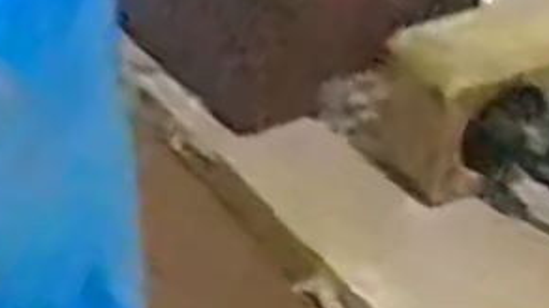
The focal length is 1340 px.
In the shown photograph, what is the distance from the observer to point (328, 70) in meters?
0.545

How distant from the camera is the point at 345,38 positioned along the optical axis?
54.3 cm

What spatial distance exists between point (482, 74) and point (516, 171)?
4.7 centimetres

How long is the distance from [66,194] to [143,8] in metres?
0.331

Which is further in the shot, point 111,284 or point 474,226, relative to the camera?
point 474,226

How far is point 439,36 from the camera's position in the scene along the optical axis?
1.604 ft

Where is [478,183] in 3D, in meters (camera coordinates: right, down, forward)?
(0.078, 0.011, 0.511)

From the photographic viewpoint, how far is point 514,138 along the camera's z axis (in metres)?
0.500

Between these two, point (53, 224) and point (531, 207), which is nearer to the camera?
point (53, 224)

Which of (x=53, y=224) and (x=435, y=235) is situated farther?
(x=435, y=235)

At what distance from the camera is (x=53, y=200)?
21.8cm

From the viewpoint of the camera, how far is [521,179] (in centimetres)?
50.0

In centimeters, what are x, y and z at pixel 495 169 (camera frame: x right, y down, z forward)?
(8.3, 0.6, 50.4)

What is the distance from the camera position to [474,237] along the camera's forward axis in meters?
0.545

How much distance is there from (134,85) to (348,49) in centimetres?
9.6

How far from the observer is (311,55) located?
0.542 metres

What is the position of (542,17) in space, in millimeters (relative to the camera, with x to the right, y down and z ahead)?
(99, -50, 499)

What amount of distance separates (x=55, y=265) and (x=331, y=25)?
0.329 m

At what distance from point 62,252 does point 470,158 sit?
0.996 ft

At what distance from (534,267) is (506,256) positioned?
0.012 meters

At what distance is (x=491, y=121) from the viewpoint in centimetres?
50.2
